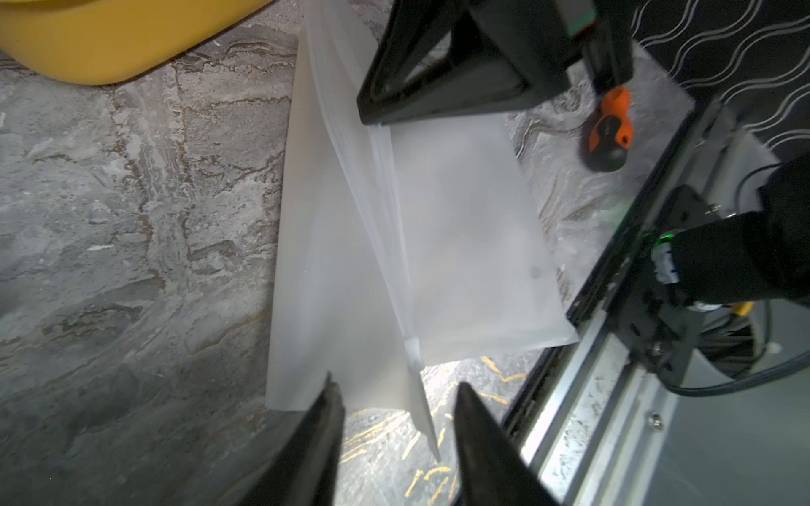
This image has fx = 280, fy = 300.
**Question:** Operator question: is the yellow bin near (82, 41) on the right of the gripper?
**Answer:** no

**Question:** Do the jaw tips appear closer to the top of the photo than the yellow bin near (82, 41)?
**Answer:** no

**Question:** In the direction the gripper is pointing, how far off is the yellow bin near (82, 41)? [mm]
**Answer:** about 120 mm

